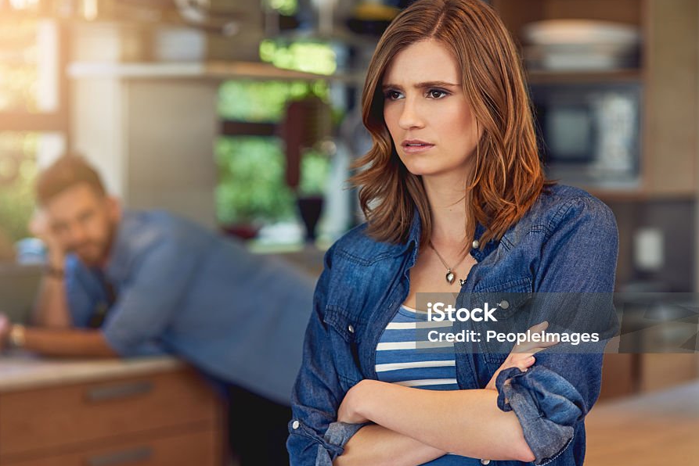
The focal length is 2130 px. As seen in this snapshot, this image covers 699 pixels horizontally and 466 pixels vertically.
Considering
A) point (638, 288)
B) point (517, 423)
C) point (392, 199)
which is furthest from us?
point (638, 288)

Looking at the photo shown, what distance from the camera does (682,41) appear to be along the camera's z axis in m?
8.02

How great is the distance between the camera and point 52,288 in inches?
241

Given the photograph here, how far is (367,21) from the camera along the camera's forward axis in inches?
292

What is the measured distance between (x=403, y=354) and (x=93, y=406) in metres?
2.99

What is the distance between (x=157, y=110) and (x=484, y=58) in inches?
175

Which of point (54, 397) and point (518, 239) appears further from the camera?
point (54, 397)

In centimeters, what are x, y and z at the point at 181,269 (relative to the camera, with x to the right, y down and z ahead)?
(-45, 10, 567)

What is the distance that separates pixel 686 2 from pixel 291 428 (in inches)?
218

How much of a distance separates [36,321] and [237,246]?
662 mm

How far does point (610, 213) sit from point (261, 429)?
3694 millimetres

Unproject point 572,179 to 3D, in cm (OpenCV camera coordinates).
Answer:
(84, -20, 804)

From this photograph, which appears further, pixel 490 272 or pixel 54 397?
pixel 54 397

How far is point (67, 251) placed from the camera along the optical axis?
5.97 metres

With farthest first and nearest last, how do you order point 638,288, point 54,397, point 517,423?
point 638,288, point 54,397, point 517,423

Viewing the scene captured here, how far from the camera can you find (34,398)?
527cm

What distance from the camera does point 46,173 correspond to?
18.7 feet

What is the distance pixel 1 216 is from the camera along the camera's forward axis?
6872 mm

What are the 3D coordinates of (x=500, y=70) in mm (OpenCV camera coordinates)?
(176, -190, 2488)

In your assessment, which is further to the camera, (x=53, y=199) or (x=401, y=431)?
(x=53, y=199)

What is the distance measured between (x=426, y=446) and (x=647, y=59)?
5.35 metres

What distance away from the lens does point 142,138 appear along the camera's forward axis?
6.80 metres

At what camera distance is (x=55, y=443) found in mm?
5371
